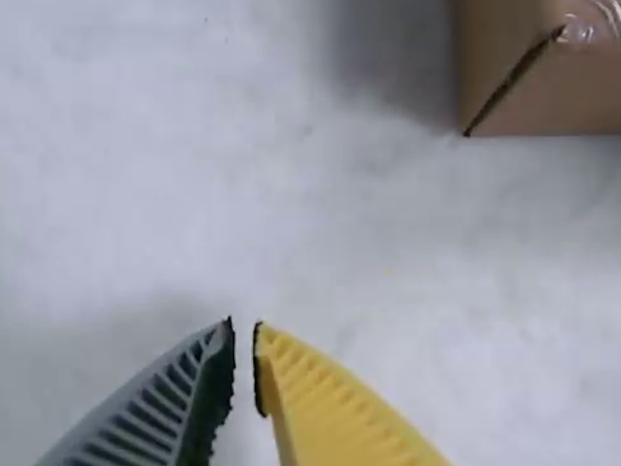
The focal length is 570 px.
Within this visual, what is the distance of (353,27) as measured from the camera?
17.8 centimetres

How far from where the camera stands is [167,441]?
9.0 cm

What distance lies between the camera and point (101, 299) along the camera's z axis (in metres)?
0.163

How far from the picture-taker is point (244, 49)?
0.176m

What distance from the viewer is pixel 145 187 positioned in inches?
6.64

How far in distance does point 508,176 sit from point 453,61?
0.127ft

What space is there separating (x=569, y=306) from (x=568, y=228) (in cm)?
2.2

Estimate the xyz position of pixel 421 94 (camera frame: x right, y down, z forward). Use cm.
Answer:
(3.3, -4.2, 17.5)

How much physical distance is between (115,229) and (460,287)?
0.332ft

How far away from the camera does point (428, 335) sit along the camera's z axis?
0.537 ft

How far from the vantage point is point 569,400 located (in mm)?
162

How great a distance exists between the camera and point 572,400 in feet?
0.530

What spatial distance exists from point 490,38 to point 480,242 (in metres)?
0.056

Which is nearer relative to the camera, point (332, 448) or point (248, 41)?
point (332, 448)

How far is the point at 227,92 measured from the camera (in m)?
0.174

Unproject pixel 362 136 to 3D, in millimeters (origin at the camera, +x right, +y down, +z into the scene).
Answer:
(15, -29, 173)

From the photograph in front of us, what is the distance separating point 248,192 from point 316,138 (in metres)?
0.026

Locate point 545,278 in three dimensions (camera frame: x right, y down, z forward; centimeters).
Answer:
(6.6, 1.3, 16.7)

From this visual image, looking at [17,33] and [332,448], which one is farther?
[17,33]
